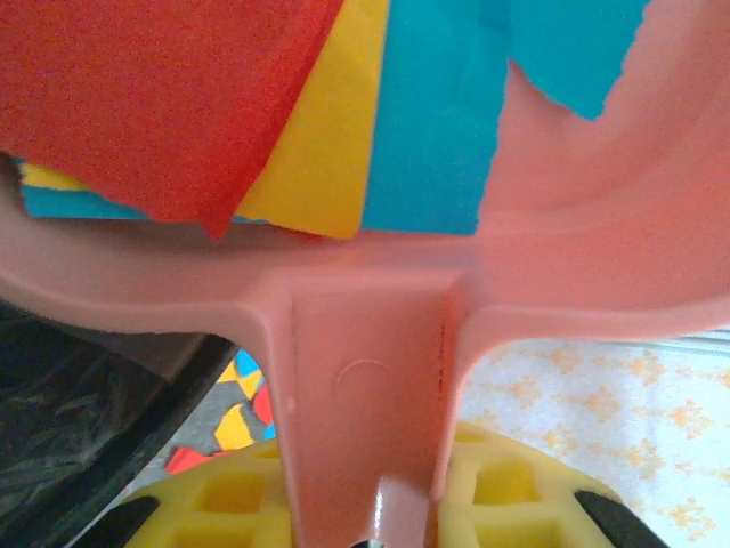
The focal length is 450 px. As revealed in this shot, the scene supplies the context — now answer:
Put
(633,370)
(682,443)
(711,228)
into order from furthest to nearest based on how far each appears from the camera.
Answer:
(633,370)
(682,443)
(711,228)

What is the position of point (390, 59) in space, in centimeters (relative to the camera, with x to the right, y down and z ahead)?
(0.5, -3.4, 7.1)

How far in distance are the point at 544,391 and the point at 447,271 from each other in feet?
2.642

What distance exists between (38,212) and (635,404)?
0.840m

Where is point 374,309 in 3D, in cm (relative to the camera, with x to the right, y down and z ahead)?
(0.2, 0.5, 6.3)

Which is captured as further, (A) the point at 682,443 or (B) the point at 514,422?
(B) the point at 514,422

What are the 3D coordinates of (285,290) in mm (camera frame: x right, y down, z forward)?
(-10, 2, 63)

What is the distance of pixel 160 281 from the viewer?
0.065m

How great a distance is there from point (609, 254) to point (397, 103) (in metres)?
0.042

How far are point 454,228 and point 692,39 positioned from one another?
4.8 cm

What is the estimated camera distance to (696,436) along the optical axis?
0.664m

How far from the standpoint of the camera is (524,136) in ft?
0.257

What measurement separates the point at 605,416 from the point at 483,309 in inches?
31.65

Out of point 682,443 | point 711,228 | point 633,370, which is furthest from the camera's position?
point 633,370

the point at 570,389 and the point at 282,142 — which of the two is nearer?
the point at 282,142

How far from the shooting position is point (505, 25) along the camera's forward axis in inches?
2.80

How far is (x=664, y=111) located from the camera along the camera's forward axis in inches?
2.95

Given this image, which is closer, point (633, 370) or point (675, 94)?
point (675, 94)

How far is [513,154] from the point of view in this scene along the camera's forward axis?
79 millimetres

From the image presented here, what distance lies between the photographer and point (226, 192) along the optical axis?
73 millimetres

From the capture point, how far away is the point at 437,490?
0.066 meters

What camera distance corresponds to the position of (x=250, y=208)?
2.99 inches
